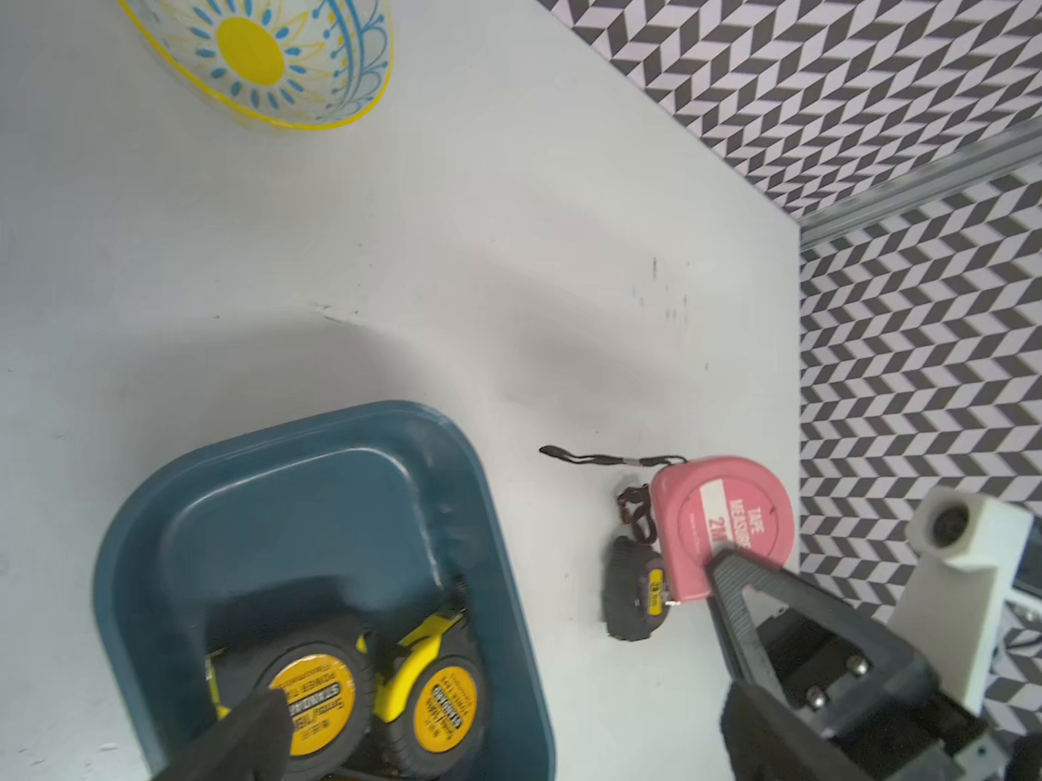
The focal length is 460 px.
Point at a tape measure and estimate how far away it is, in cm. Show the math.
Pixel: (311, 663)
Edges: (279, 638), (320, 776)
Size in the image = sqrt((320 - 279)^2 + (776 - 638)^2) = 144 px
True size ≈ 6.5 cm
Depth = focal length * true size / size in the image = 460 * 6.5 / 144 = 20.8 cm
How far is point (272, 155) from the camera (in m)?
0.271
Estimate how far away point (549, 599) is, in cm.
36.7
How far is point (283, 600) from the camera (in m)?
0.253
